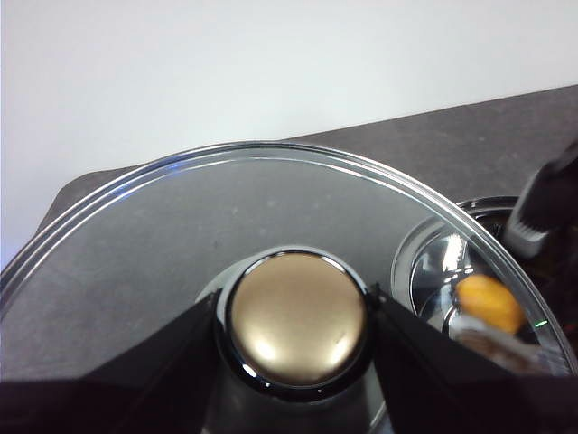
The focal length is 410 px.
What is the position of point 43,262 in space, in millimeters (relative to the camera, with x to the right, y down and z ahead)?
(-107, 19, 175)

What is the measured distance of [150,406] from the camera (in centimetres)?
7.8

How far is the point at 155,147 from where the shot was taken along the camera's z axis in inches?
32.68

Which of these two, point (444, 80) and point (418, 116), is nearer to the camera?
point (444, 80)

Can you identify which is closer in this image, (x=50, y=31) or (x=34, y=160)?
(x=50, y=31)

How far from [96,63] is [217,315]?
2.433ft

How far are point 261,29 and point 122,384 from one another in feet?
2.343

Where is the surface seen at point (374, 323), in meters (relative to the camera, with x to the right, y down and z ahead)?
(0.022, 0.030, 0.115)

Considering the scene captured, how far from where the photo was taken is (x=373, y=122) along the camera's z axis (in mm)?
840

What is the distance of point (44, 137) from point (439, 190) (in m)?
0.737

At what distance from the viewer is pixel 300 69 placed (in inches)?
29.50

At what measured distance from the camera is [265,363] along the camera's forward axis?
0.322ft

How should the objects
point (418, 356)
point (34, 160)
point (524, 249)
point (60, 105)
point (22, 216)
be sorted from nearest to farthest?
point (418, 356) → point (524, 249) → point (60, 105) → point (34, 160) → point (22, 216)

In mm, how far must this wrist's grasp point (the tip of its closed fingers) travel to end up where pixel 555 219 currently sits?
248

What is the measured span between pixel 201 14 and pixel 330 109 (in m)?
0.285

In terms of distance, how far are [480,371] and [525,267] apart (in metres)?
0.291

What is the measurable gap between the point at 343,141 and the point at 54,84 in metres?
0.537

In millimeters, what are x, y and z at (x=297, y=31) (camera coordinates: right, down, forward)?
(3, -319, 705)

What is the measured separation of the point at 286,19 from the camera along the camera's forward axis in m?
0.691

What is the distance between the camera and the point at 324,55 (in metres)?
0.737

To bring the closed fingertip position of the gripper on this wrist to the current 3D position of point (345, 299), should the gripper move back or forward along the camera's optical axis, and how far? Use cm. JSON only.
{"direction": "back", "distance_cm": 2.5}

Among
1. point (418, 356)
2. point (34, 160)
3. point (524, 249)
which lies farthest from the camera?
point (34, 160)

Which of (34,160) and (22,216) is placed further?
(22,216)

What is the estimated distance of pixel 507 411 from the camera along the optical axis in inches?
2.32

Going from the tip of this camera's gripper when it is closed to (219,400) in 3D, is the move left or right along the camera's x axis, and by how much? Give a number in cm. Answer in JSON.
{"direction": "left", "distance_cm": 2.2}

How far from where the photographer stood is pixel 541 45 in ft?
2.492

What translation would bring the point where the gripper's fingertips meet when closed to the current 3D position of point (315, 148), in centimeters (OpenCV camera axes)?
(1.0, -6.1, 6.7)
